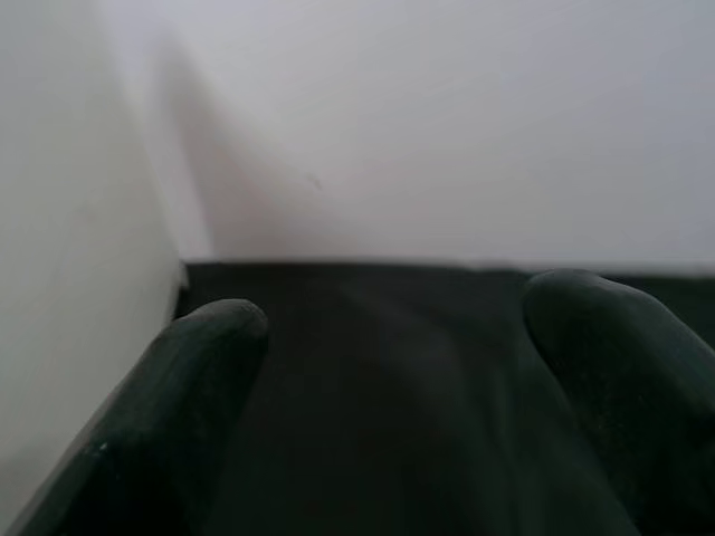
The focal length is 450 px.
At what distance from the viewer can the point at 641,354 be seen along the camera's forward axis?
2.63 inches

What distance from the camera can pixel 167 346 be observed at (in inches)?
2.93

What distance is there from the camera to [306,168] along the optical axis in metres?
0.526

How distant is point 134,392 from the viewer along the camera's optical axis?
0.066 m

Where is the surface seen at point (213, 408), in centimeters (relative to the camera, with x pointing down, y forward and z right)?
(2.3, 7.2, -2.3)

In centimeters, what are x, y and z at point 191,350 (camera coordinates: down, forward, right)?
(1.4, 7.3, -2.7)

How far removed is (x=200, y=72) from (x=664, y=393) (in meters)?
0.495

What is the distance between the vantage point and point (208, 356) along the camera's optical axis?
0.074m

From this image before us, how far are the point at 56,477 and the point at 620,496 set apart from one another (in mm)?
82

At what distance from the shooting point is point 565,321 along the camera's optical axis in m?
0.085

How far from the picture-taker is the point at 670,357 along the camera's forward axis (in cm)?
6.4

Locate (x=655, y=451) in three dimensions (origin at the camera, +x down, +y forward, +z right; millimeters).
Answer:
(27, 64, 42)

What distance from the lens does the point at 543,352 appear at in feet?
0.312

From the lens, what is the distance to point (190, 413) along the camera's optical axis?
0.066 meters
